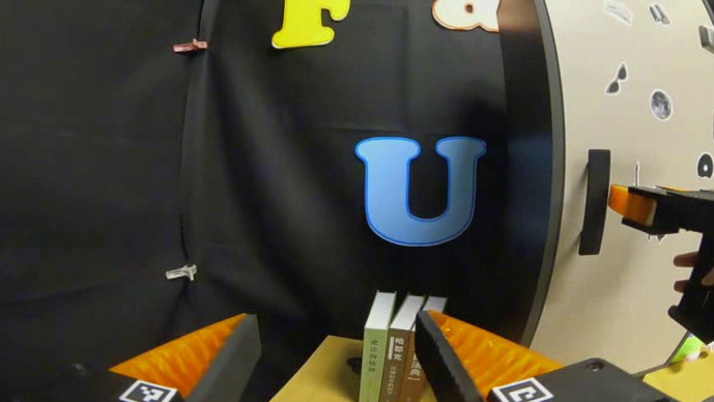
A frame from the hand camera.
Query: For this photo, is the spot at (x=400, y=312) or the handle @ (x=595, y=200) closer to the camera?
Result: The handle @ (x=595, y=200).
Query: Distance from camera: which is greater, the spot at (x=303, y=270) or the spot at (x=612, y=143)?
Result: The spot at (x=303, y=270).
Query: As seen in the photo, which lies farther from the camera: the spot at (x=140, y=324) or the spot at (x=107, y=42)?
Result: The spot at (x=140, y=324).
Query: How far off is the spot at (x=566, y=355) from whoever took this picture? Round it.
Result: 40 cm.
